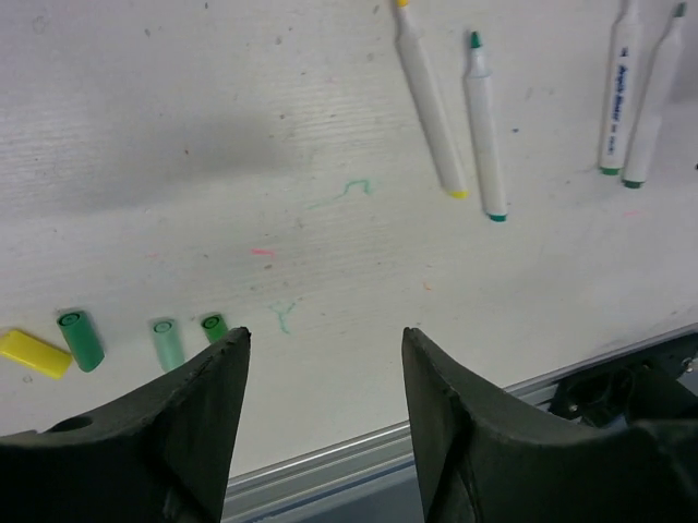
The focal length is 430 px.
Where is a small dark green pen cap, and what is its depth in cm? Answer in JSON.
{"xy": [81, 337], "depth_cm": 20.6}
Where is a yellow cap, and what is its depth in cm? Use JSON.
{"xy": [20, 348], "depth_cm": 19.9}
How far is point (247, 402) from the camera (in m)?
0.28
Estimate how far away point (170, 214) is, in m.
0.20
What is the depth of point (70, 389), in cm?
22.9
